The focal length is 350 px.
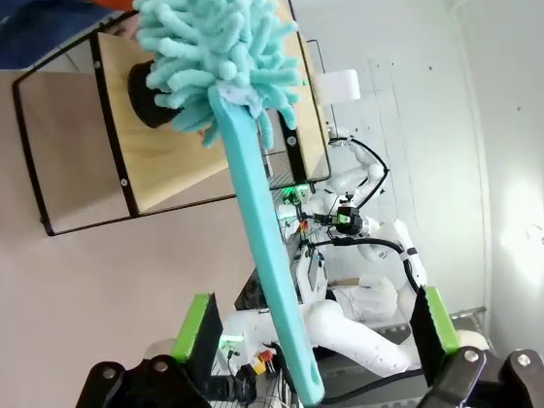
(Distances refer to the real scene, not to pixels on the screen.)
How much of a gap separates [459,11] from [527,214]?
205.7cm

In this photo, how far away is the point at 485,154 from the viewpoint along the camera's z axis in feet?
10.498

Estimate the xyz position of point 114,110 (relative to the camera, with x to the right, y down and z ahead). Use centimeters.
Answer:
(-16.3, -9.6, 33.0)

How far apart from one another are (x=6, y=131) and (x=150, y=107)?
19.5cm

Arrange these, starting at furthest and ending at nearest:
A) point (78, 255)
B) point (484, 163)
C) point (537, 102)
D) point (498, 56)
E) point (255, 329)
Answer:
point (484, 163)
point (498, 56)
point (537, 102)
point (255, 329)
point (78, 255)

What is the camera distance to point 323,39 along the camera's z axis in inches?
135.36

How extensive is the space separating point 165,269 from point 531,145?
274.7cm

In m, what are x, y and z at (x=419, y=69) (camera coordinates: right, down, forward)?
(1.523, -1.399, 3.266)

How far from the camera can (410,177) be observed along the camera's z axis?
141.79 inches

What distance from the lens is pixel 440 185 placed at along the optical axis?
11.597 feet

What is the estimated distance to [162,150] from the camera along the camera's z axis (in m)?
0.416

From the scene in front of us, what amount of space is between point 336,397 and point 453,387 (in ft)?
3.119

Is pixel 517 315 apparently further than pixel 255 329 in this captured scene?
Yes

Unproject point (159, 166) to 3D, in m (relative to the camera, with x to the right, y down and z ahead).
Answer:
(-0.133, -0.044, 0.403)

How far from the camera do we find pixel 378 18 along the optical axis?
3.220m

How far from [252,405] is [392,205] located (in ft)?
9.887

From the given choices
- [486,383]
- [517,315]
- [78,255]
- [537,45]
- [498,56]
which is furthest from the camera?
[517,315]

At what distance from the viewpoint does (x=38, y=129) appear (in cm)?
39.6

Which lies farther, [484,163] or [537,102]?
[484,163]

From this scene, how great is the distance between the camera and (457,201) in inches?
138.97

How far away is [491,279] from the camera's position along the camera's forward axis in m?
3.587

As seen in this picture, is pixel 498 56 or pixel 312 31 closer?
pixel 498 56

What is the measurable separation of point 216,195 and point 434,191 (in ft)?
10.661
